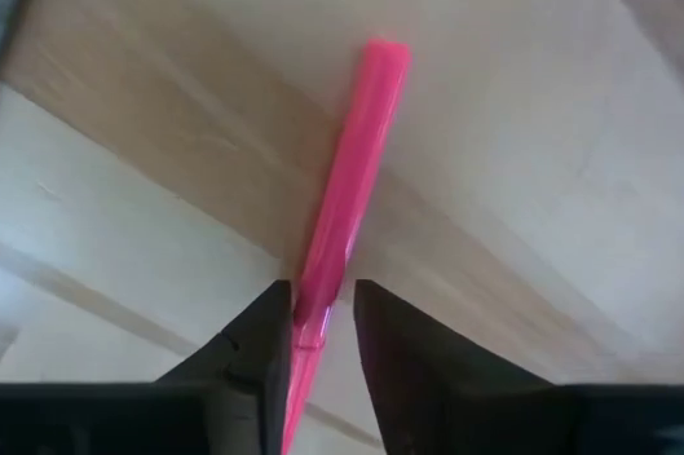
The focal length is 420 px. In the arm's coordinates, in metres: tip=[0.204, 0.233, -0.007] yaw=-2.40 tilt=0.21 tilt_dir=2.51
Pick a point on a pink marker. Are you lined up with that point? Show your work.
Pink marker: pixel (338, 202)
Spot straight below the gripper: (325, 294)
Error right in the image ~ 0.002 m
Error up in the image ~ 0.026 m
Image right, in the arm's axes = (cos(yaw), sin(yaw)) = (cos(-2.40), sin(-2.40)) = (-0.737, -0.675)
Image up, in the arm's axes = (-sin(yaw), cos(yaw)) = (0.675, -0.737)
Move = error right * image right + error up * image up = 0.002 * (-0.737, -0.675) + 0.026 * (0.675, -0.737) = (0.016, -0.021) m
Target = tip + move = (0.204, 0.233) + (0.016, -0.021) = (0.220, 0.212) m
Length of the move = sqrt(0.016**2 + (-0.021)**2) = 0.026 m
Lined up (within 0.02 m)? 0.026 >= 0.02, so no
